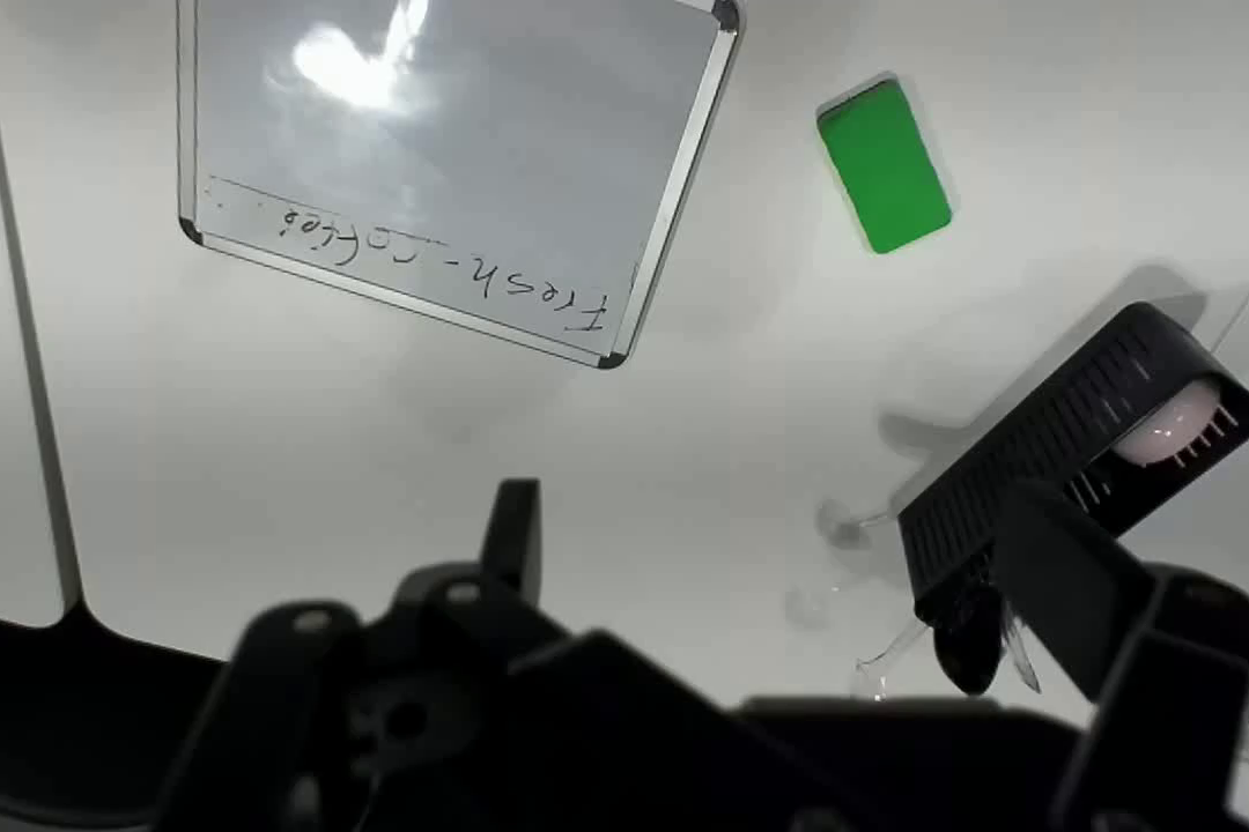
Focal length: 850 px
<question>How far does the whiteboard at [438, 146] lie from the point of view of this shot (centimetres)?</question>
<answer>59.3</answer>
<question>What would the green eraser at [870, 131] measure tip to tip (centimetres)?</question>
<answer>10.5</answer>
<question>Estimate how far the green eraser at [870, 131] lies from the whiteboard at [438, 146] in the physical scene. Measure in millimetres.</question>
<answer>291</answer>
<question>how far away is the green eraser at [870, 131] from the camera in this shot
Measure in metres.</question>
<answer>0.545</answer>
